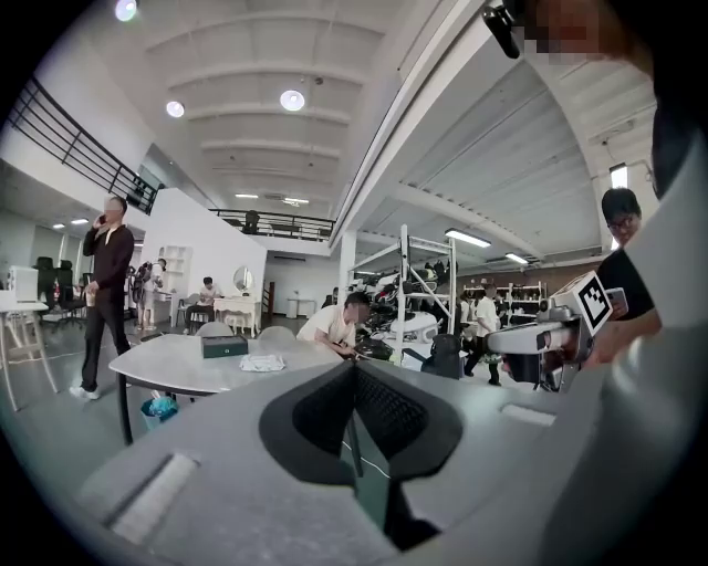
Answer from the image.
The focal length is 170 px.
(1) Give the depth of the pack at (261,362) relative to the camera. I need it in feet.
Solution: The pack at (261,362) sits about 2.4 feet away.
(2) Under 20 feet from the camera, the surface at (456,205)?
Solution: Yes.
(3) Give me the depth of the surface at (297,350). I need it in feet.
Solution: The surface at (297,350) sits about 3.5 feet away.
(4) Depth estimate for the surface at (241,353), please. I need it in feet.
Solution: Somewhere near 2.8 feet.
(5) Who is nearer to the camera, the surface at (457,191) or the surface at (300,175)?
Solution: It looks like the surface at (457,191) is nearer.
